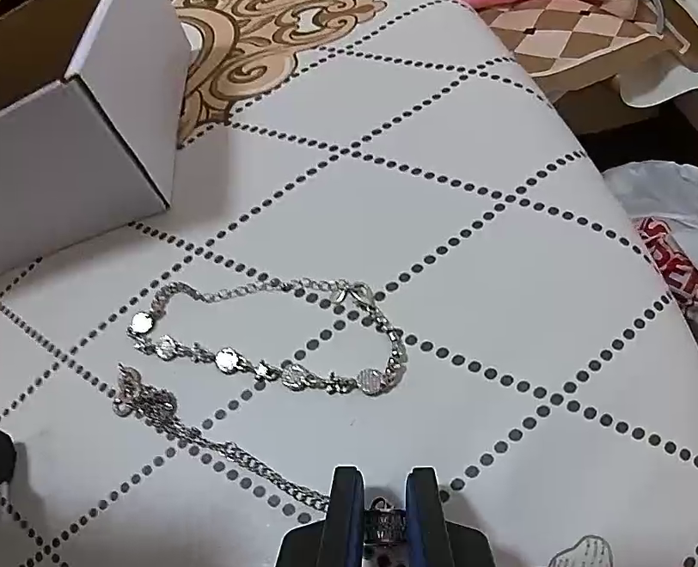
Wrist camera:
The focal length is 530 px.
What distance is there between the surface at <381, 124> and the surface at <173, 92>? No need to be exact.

Around 10 centimetres

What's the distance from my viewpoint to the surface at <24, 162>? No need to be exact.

Around 16 centimetres

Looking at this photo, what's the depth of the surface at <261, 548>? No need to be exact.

Around 13 centimetres

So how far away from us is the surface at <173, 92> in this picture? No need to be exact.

Around 22 centimetres

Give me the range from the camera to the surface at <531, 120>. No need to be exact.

Around 18 centimetres

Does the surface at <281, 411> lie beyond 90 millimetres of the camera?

Yep

